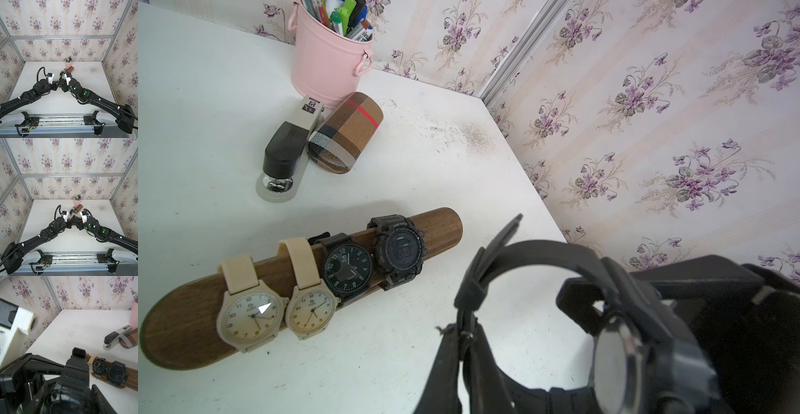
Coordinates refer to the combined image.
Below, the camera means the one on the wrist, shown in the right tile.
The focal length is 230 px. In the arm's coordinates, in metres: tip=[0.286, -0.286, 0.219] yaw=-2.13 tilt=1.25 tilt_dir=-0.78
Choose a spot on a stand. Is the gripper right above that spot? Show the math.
Stand: pixel (441, 229)
Going straight down, the gripper lands at: (346, 383)
Offset right in the image ≈ 0.046 m
Offset up in the image ≈ 0.137 m
Image right, in the arm's axes = (cos(yaw), sin(yaw)) = (cos(-2.13), sin(-2.13)) = (-0.531, -0.848)
Image up, in the arm's axes = (-sin(yaw), cos(yaw)) = (0.848, -0.531)
Move = offset right × image right + offset up × image up = 0.046 × (-0.531, -0.848) + 0.137 × (0.848, -0.531) = (0.092, -0.112) m
Goal = tip + move = (0.286, -0.286) + (0.092, -0.112) = (0.378, -0.398) m
Length of the move = √(0.092² + (-0.112)²) = 0.145 m
Lined up (within 0.02 m)? 0.145 ≥ 0.02, so no
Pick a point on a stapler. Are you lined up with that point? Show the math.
Stapler: pixel (285, 151)
Going straight down, the gripper lands at: (346, 383)
Offset right in the image ≈ -0.132 m
Offset up in the image ≈ 0.175 m
Image right, in the arm's axes = (cos(yaw), sin(yaw)) = (cos(-2.13), sin(-2.13)) = (-0.531, -0.848)
Image up, in the arm's axes = (-sin(yaw), cos(yaw)) = (0.848, -0.531)
Move = offset right × image right + offset up × image up = -0.132 × (-0.531, -0.848) + 0.175 × (0.848, -0.531) = (0.218, 0.019) m
Goal = tip + move = (0.286, -0.286) + (0.218, 0.019) = (0.504, -0.267) m
Length of the move = √(0.218² + 0.019²) = 0.219 m
Lined up (within 0.02 m)? 0.219 ≥ 0.02, so no
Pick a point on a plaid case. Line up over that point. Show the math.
Plaid case: pixel (346, 132)
Going straight down, the gripper lands at: (346, 383)
Offset right in the image ≈ -0.094 m
Offset up in the image ≈ 0.263 m
Image right, in the arm's axes = (cos(yaw), sin(yaw)) = (cos(-2.13), sin(-2.13)) = (-0.531, -0.848)
Image up, in the arm's axes = (-sin(yaw), cos(yaw)) = (0.848, -0.531)
Move = offset right × image right + offset up × image up = -0.094 × (-0.531, -0.848) + 0.263 × (0.848, -0.531) = (0.273, -0.060) m
Goal = tip + move = (0.286, -0.286) + (0.273, -0.060) = (0.559, -0.346) m
Length of the move = √(0.273² + (-0.060)²) = 0.280 m
Lined up before moving (within 0.02 m)? 0.280 ≥ 0.02, so no
